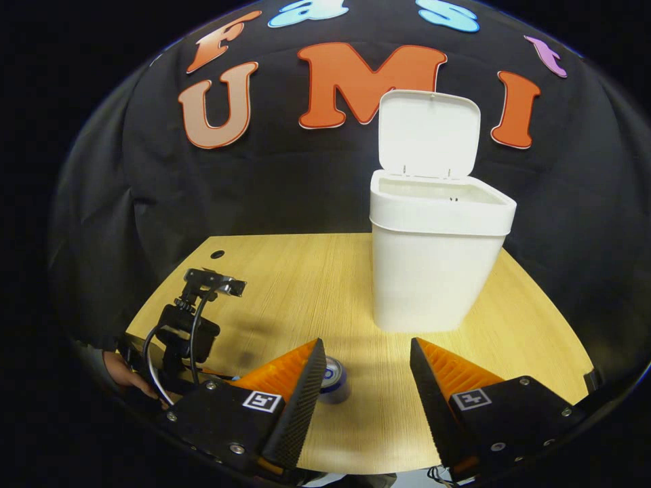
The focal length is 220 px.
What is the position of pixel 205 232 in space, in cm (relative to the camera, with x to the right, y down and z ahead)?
(-51.0, -5.6, 81.9)

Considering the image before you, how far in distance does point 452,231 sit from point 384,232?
0.273ft

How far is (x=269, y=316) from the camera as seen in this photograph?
0.46 meters

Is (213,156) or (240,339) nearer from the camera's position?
(240,339)

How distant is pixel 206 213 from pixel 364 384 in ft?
2.63

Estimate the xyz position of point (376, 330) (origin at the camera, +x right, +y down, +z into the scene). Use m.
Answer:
(0.099, 0.200, 0.400)

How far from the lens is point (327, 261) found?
620 mm

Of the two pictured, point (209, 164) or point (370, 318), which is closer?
point (370, 318)

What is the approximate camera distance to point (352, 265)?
589 millimetres

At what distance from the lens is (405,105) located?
290 mm

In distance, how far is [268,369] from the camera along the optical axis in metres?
0.10

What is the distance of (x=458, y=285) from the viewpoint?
274mm

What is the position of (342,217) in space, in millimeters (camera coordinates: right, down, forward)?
(50, -94, 669)

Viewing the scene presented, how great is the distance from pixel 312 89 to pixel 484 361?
76.5 centimetres

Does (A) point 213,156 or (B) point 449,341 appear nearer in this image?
(B) point 449,341

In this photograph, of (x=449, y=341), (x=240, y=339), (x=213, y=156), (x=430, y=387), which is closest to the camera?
(x=430, y=387)

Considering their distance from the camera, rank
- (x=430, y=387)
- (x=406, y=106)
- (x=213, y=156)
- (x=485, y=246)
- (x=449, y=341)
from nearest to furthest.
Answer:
1. (x=430, y=387)
2. (x=485, y=246)
3. (x=406, y=106)
4. (x=449, y=341)
5. (x=213, y=156)

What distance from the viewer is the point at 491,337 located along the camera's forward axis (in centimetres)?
31.8

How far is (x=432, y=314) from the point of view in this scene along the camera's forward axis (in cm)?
32.9

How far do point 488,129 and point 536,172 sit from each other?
25.2 centimetres

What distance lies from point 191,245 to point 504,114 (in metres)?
1.19

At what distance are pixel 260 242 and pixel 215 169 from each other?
0.33 meters

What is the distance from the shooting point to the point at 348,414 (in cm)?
24.3
